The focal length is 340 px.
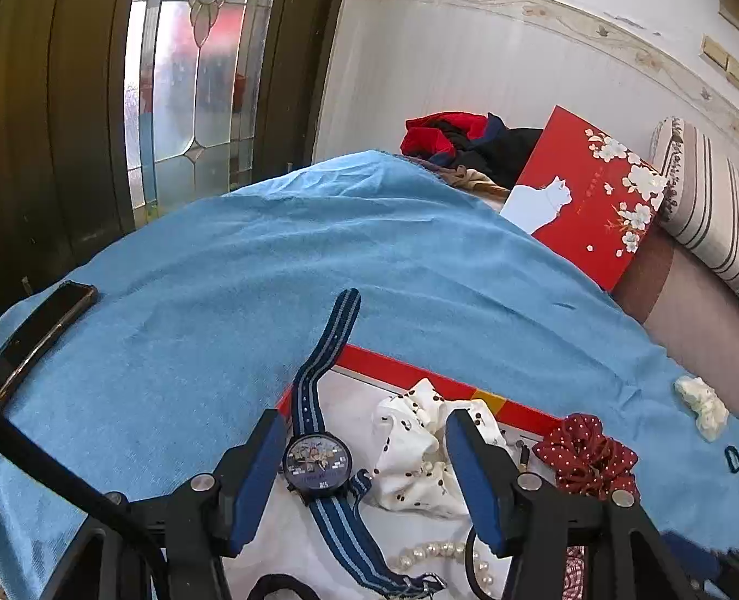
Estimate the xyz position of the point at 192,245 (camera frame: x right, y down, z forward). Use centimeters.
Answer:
(-17.7, -5.8, 30.0)

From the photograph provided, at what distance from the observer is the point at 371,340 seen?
0.262 meters

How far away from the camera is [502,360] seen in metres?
0.280

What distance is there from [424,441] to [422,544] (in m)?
0.061

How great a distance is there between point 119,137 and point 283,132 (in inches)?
18.18

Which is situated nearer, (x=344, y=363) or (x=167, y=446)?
(x=167, y=446)

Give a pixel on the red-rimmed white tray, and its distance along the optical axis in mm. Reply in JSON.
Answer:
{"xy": [402, 371], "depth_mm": 218}

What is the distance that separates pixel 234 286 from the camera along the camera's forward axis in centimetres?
26.8

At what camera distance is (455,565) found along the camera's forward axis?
0.433 feet

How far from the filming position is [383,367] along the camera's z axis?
8.68 inches

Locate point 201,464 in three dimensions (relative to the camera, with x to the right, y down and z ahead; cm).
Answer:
(-9.5, 9.0, 15.3)

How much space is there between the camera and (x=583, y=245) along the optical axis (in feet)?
1.455

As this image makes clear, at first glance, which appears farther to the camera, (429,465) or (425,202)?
(425,202)

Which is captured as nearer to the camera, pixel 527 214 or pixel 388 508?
pixel 388 508

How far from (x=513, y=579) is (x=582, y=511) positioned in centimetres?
3.1

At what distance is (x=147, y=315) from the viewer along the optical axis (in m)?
0.223

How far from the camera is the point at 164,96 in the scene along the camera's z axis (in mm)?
479

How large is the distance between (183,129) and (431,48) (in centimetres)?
64.1
